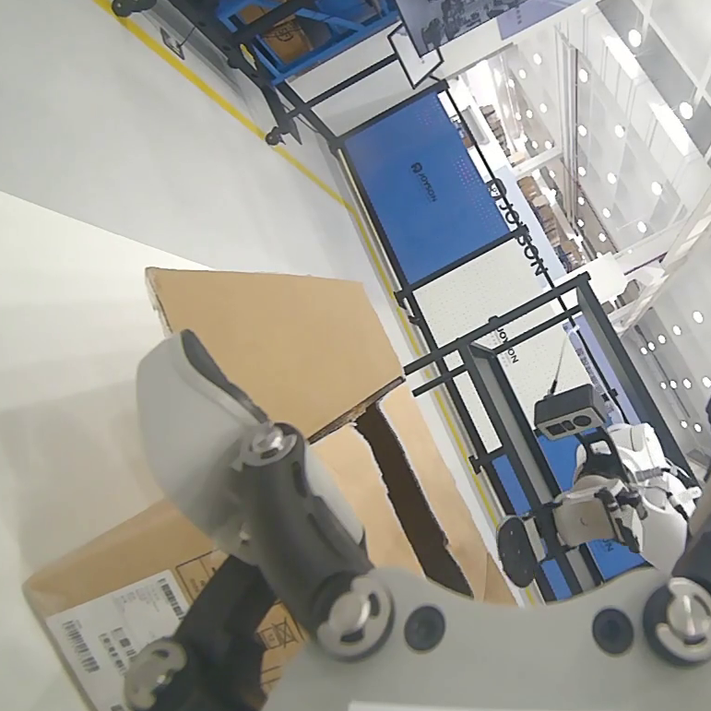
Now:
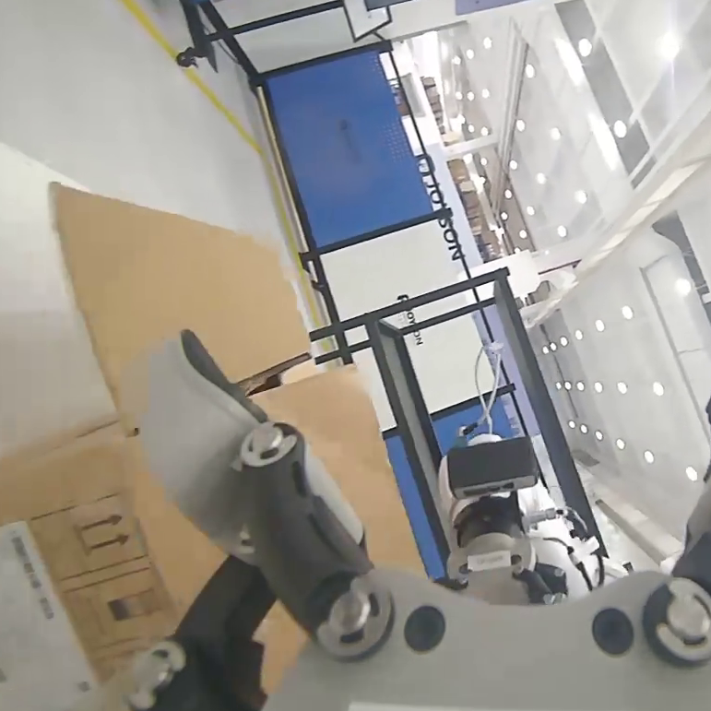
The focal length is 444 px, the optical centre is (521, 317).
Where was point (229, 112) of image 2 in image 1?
[316, 177]
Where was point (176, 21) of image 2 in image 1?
[260, 106]
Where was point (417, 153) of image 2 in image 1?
[486, 179]
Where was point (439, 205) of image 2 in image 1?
[514, 224]
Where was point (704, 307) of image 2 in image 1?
out of view
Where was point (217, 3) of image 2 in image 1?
[291, 82]
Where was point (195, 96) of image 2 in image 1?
[286, 169]
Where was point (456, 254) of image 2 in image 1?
[538, 269]
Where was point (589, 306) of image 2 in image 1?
[684, 299]
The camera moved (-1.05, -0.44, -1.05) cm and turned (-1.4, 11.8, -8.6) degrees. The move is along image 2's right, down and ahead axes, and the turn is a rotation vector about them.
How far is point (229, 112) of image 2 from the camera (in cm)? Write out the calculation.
Match in image 1: (316, 177)
Lens distortion: too large to triangulate
Estimated depth ≈ 273.0 cm
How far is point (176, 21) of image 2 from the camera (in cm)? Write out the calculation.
Match in image 1: (260, 106)
Lens distortion: too large to triangulate
Estimated depth ≈ 229.9 cm
